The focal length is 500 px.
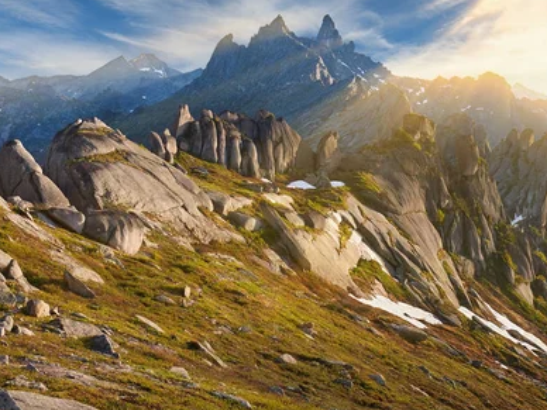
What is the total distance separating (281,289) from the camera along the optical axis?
75.0 meters

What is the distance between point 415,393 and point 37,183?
5281 centimetres

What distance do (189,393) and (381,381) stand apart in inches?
1097

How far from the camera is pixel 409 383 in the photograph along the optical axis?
5449 cm

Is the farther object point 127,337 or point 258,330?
point 258,330

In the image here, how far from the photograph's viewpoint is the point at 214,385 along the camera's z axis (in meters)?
31.1

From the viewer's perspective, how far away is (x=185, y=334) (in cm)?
4182

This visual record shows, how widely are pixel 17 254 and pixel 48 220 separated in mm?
16731

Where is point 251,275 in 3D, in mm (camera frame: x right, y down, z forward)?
(-3349, 10339, 73977)

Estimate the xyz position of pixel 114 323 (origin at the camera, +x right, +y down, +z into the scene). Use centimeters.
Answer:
(-1210, 903, 3747)

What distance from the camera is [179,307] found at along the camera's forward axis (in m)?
48.3

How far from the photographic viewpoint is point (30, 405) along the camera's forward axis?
17697 mm

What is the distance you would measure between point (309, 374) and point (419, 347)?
39268 millimetres

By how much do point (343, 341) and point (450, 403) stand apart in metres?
12.9

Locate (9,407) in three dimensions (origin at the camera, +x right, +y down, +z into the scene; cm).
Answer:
(-907, 698, 1661)

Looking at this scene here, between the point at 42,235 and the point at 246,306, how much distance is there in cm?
2379

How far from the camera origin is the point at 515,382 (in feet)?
263

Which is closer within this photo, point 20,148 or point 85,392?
point 85,392

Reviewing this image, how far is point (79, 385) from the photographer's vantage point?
22.6 m

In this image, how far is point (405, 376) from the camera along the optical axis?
56731 mm

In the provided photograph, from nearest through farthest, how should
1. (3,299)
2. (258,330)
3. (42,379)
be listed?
(42,379) < (3,299) < (258,330)

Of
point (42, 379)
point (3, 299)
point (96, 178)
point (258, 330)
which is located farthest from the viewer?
point (96, 178)
